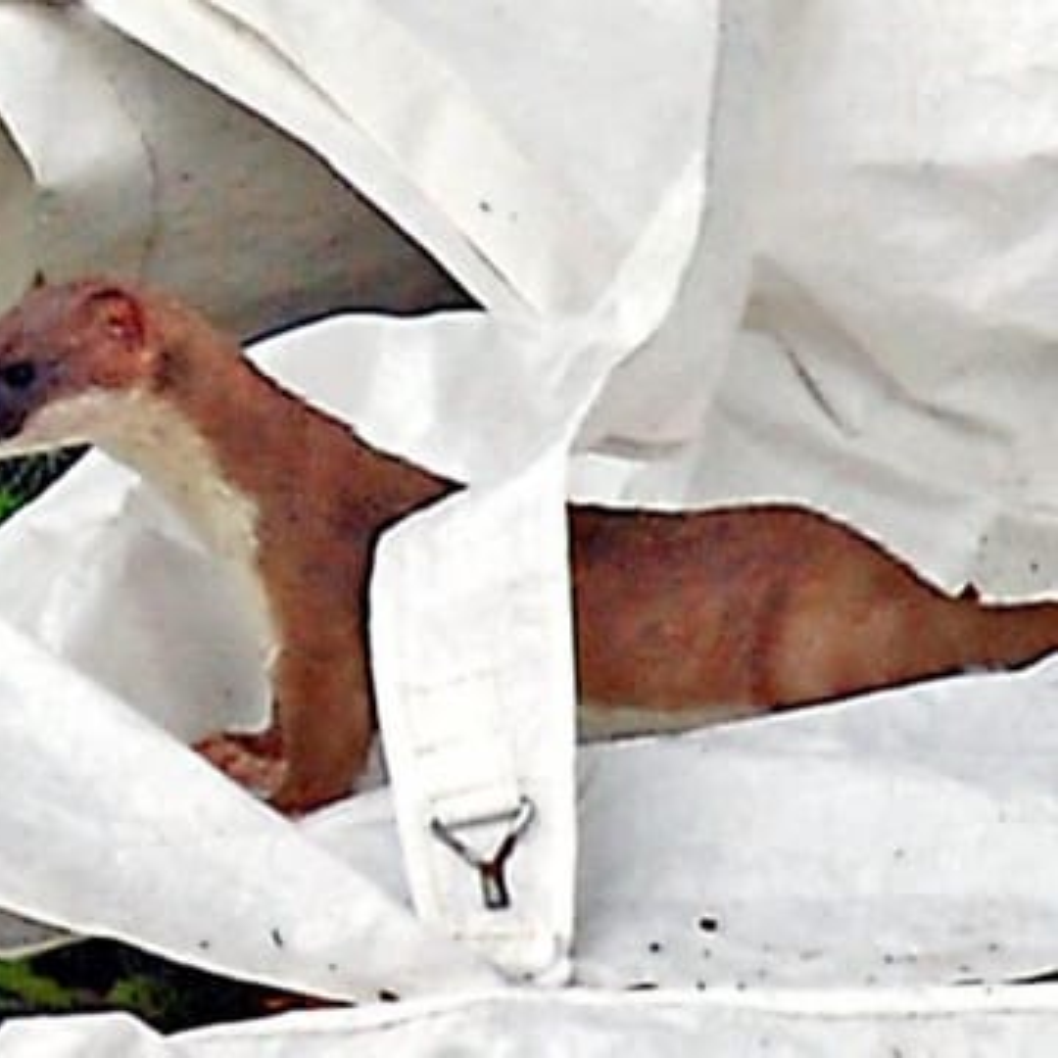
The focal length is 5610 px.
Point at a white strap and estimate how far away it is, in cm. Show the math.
Position in the image: (486, 712)
Edge pixels: (474, 489), (509, 971)
Apparent size = sqrt((509 - 474)^2 + (971 - 489)^2) = 483 px
True size: about 10.7 cm
Depth = focal length * true size / apparent size = 5610 * 10.7 / 483 = 124.3 cm
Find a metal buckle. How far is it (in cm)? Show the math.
Position in the image: (492, 859)
Edge pixels: (486, 906), (492, 812)
Apparent size = sqrt((492 - 486)^2 + (906 - 812)^2) = 94 px
True size: about 2.1 cm
Depth = focal length * true size / apparent size = 5610 * 2.1 / 94 = 125.3 cm
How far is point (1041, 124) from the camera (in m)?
1.592
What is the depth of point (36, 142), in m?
1.616
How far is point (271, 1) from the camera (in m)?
1.552
